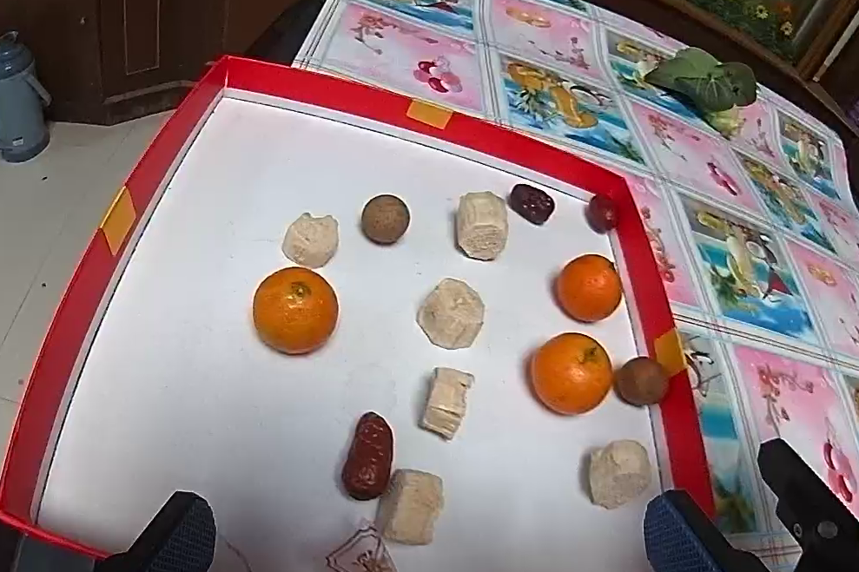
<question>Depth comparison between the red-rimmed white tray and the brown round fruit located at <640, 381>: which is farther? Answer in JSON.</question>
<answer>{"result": "brown round fruit"}</answer>
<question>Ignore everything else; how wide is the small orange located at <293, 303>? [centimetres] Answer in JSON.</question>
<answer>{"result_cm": 3.2}</answer>
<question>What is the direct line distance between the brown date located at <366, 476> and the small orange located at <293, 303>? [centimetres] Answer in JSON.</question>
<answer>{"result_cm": 6.7}</answer>
